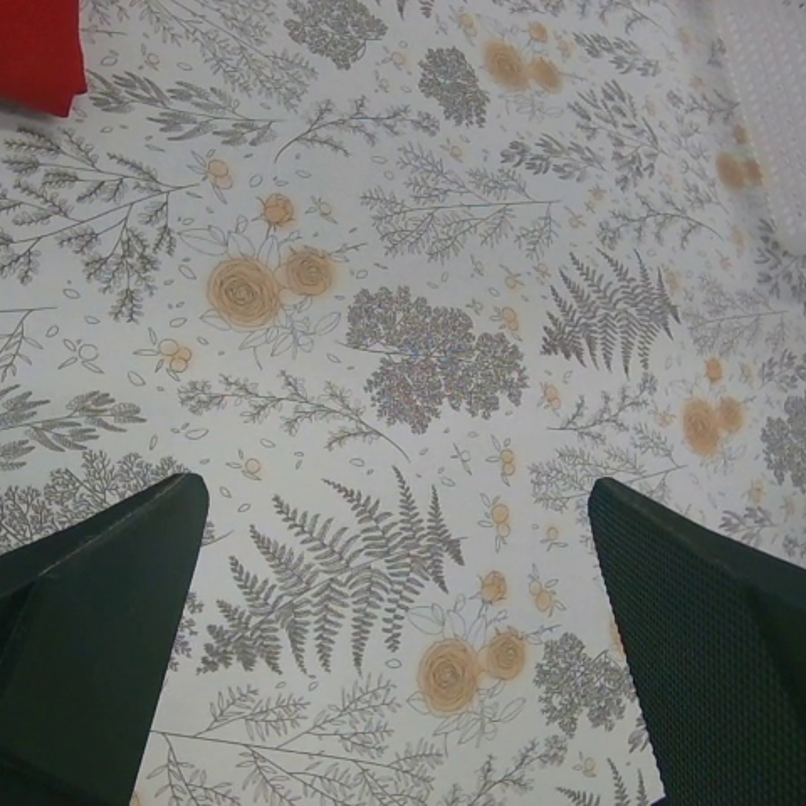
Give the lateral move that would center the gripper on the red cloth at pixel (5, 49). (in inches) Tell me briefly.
6.7 inches to the left, roughly.
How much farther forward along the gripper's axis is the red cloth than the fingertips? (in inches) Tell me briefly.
Estimated 8.6 inches.
